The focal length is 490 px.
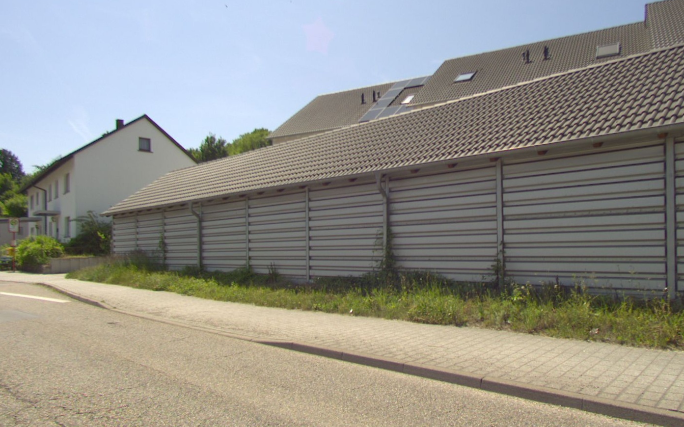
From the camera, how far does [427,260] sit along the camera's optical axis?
10.1 metres

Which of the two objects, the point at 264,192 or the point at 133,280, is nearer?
the point at 264,192

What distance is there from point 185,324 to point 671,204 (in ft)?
28.2

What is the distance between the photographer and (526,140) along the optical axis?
8.55 m

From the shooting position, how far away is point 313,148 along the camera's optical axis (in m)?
15.3

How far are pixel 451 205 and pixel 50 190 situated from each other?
118 feet

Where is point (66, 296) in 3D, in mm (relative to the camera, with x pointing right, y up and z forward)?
(-8443, -2507, 15528)

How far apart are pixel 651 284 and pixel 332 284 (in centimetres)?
678

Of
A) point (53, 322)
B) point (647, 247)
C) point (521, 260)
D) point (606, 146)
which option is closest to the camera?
point (647, 247)

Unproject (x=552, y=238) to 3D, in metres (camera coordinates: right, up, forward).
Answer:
(3.63, -0.41, 8.22)

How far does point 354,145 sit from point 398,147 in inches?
87.7

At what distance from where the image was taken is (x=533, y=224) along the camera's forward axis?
27.9 feet

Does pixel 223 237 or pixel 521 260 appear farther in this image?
pixel 223 237

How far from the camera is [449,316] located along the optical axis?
319 inches

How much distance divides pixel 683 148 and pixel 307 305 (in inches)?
292

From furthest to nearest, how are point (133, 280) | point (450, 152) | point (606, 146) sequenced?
point (133, 280) → point (450, 152) → point (606, 146)

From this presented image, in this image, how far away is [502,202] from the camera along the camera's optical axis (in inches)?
351

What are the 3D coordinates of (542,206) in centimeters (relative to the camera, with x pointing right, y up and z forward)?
(351, 12, 837)

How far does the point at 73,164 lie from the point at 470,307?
30089 millimetres

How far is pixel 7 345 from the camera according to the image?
811cm

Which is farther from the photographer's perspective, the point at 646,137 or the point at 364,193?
the point at 364,193

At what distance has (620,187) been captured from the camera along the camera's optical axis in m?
7.49

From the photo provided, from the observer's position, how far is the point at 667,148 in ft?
23.3
